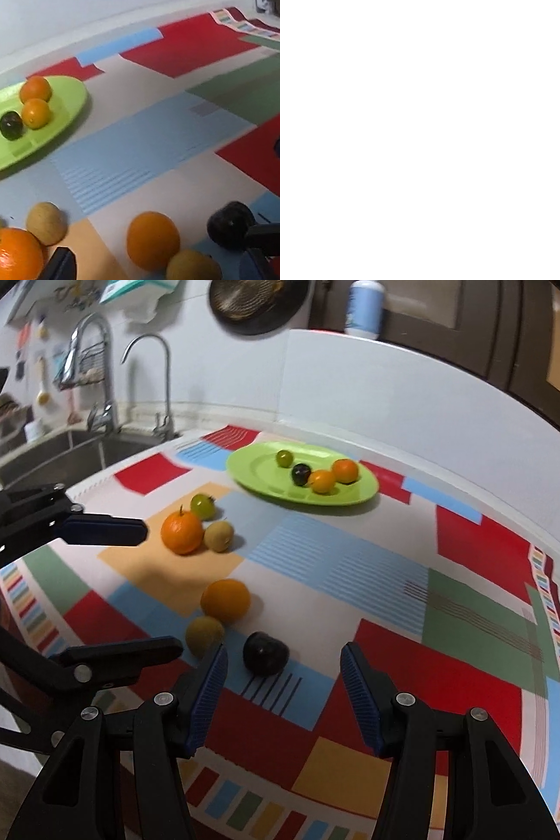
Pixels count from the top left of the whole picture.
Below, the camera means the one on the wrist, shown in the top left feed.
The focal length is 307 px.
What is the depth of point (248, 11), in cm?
59.3
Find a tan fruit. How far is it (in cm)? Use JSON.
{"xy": [45, 222], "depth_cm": 18.5}
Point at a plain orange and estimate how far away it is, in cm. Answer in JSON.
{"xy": [152, 241], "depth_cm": 15.8}
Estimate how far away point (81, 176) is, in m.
0.250
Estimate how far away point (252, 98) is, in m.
0.304
